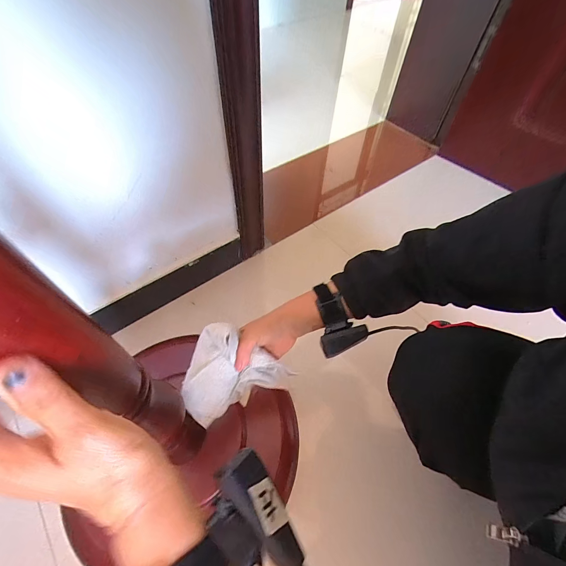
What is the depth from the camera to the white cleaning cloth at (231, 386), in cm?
44.6
